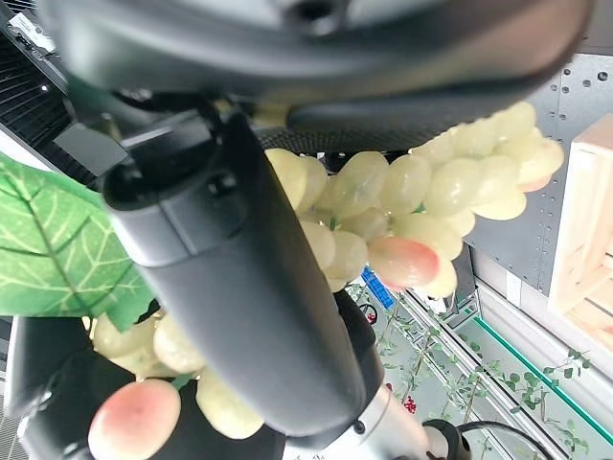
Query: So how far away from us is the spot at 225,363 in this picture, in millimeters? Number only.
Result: 63
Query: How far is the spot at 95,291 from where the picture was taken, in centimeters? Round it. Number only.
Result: 10
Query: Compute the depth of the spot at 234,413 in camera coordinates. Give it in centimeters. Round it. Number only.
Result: 9
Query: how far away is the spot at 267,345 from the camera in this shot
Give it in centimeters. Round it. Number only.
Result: 6
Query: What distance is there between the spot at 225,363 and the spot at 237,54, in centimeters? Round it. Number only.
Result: 6
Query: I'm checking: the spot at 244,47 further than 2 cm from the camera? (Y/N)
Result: Y.
